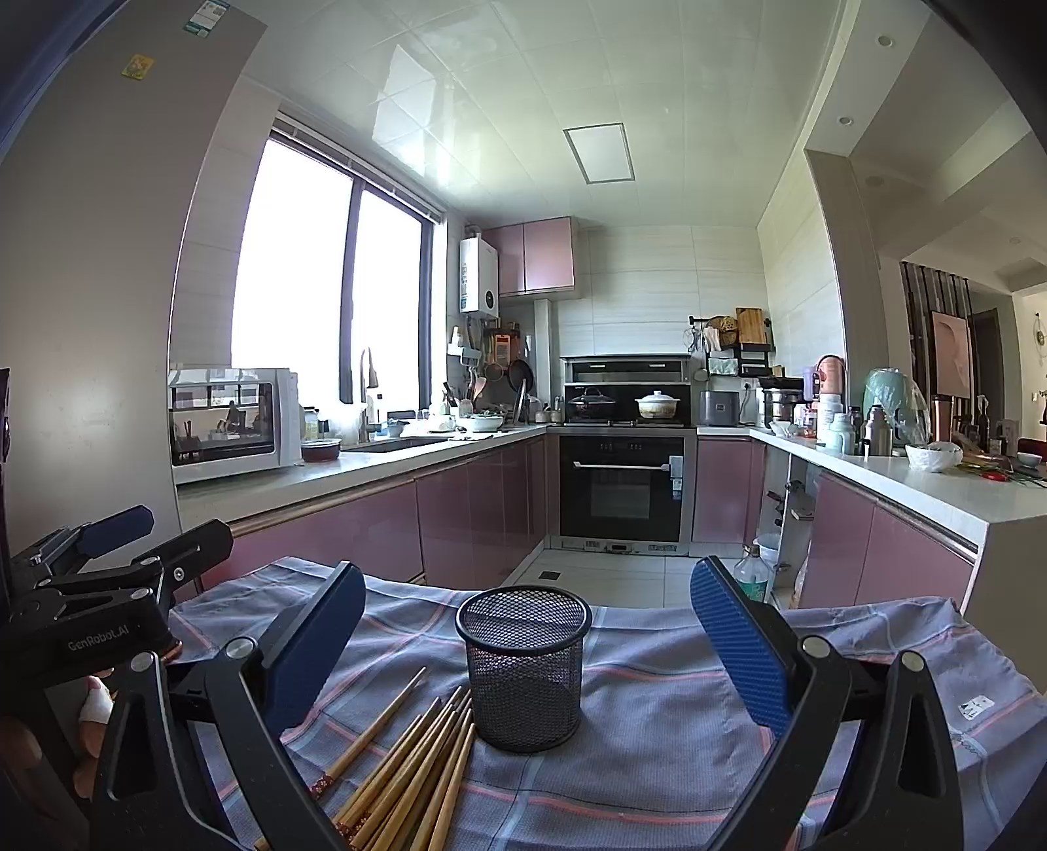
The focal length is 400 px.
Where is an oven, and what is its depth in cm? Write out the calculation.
Location: (627, 483)
Edge pixels: (558, 485), (694, 493)
Apparent size = √((694 - 558)² + (493 - 485)²) = 136 px
Real size ≈ 83.7 cm
Distance from the camera = focal length × real size / apparent size = 400 × 83.7 / 136 = 246.2 cm
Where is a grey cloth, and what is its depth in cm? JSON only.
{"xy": [667, 745], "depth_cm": 21.5}
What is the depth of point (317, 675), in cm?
7.6
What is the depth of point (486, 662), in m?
0.224
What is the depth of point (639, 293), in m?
2.716
